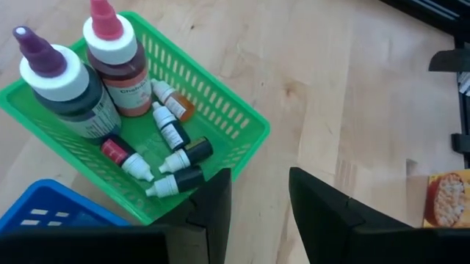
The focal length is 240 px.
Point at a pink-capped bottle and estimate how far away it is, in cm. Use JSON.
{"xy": [114, 51], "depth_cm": 13.4}
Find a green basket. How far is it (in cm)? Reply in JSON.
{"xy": [225, 120], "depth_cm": 21.4}
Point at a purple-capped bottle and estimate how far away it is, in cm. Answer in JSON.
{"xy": [69, 92], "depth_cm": 12.5}
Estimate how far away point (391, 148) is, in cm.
28.6
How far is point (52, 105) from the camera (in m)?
0.131
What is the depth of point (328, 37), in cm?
31.5
